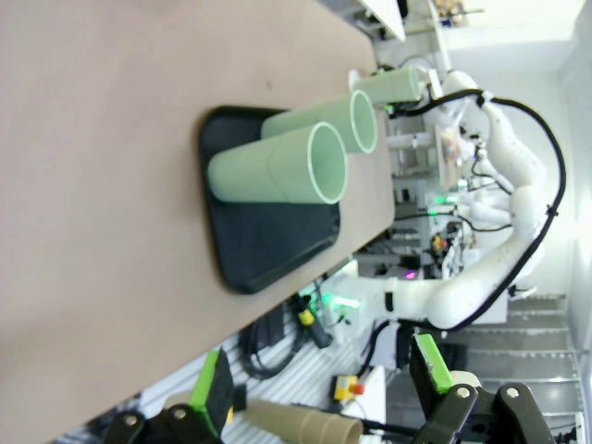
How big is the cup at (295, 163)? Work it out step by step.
Real span ≈ 17.0 cm
Opposite edges: (209, 163), (346, 163)
Apparent span = 346 - 209 = 137 px
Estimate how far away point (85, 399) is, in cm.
26.3
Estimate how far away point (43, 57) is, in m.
0.228
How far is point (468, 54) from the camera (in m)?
3.097
